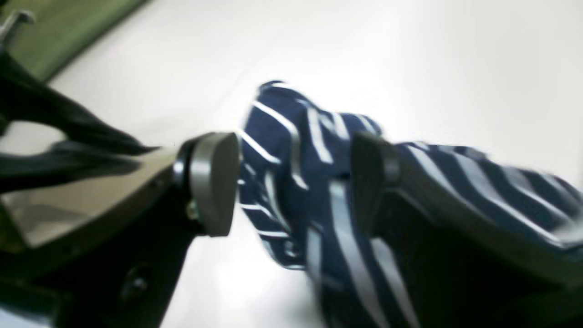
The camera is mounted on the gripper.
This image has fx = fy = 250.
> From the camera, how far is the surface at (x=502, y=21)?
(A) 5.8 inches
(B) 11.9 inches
(B)
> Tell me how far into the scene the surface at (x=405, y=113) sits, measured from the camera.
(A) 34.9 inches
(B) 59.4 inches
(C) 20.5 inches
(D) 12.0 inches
(D)
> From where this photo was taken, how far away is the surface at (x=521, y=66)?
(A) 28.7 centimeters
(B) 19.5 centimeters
(A)
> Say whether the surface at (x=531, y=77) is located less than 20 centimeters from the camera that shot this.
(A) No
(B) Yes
(A)
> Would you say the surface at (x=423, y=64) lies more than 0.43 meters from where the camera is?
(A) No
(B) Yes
(A)
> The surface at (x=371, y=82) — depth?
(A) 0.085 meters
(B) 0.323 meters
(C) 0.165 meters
(B)
